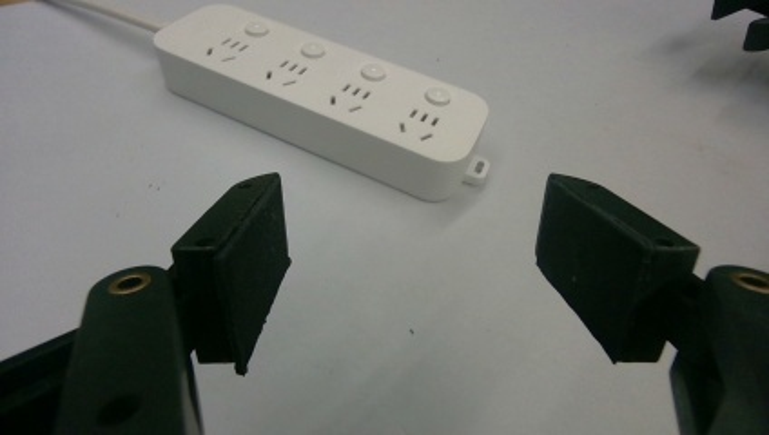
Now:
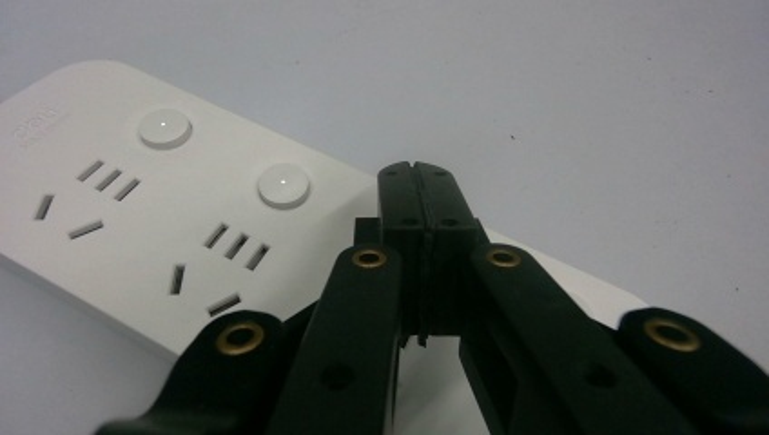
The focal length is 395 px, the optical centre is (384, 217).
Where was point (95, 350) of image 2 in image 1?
[222, 125]
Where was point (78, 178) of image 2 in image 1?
[222, 43]
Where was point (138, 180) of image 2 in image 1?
[248, 45]
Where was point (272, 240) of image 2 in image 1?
[309, 66]
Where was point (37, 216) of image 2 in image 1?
[207, 54]
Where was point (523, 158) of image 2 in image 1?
[444, 69]
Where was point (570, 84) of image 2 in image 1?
[480, 38]
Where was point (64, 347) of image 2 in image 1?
[208, 123]
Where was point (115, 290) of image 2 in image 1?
[244, 76]
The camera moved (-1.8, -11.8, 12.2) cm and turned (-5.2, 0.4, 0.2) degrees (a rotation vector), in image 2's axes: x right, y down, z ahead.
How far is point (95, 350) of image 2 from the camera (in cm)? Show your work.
In image 1: (222, 125)
Lens distortion: small
Without the rotation = (222, 125) rotated by (5.2, -0.4, -0.2) degrees = (214, 87)
Disparity in y = 87 − 350 = -263 px
Pixels from centre = 87 − 217 = -130 px
Depth = (focal length × move down − pixels from centre × move ahead) / disparity = (395 × (-11.8) − (-130) × 12.2) / (-263) = (-4661 − (-1586)) / (-263) = -3075 / (-263) = 11.7 cm
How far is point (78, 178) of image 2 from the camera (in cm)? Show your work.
In image 1: (222, 43)
Lens distortion: small
Without the rotation = (222, 43) rotated by (5.2, -0.4, -0.2) degrees = (211, -2)
Disparity in y = -2 − 178 = -180 px
Pixels from centre = -2 − 217 = -219 px
Depth = (focal length × move down − pixels from centre × move ahead) / disparity = (395 × (-11.8) − (-219) × 12.2) / (-180) = (-4661 − (-2671.8)) / (-180) = -1989.2 / (-180) = 11.1 cm
